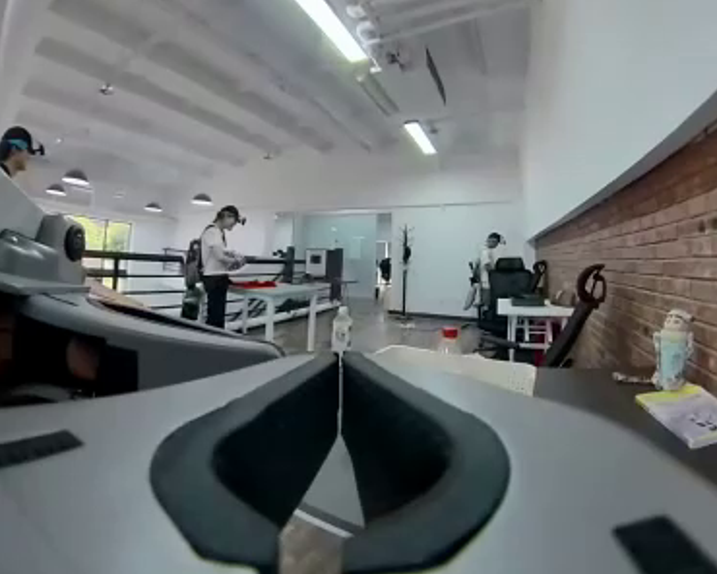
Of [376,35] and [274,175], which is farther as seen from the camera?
[274,175]

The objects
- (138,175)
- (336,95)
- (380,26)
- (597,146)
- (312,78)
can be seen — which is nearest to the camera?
(597,146)

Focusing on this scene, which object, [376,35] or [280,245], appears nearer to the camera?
[376,35]

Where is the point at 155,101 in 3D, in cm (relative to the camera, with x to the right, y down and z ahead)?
(-313.1, -265.4, 326.7)

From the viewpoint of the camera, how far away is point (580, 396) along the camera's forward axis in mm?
718

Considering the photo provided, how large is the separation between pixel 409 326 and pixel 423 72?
3.736 metres

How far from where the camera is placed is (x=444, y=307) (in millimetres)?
5243

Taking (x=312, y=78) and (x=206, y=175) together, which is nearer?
(x=312, y=78)

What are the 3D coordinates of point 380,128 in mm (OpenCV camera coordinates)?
(438, -2836, 4779)

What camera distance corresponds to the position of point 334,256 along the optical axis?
5.032 meters

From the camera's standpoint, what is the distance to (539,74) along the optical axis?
180.8 centimetres

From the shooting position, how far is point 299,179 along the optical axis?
602.3 centimetres

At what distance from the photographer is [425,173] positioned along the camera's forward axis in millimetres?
5210

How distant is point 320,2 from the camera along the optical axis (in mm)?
1396

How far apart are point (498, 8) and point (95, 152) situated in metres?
7.474

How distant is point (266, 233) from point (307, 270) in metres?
1.543

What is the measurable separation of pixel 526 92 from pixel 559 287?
2241mm

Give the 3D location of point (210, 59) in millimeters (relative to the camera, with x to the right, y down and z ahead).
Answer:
(-1918, -2802, 2707)

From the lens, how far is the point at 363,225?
5798mm

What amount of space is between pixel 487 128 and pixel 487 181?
1.045 meters

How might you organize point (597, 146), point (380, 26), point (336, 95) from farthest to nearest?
1. point (336, 95)
2. point (380, 26)
3. point (597, 146)

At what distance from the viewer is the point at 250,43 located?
238.4 centimetres

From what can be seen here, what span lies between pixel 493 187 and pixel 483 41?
3.001 metres
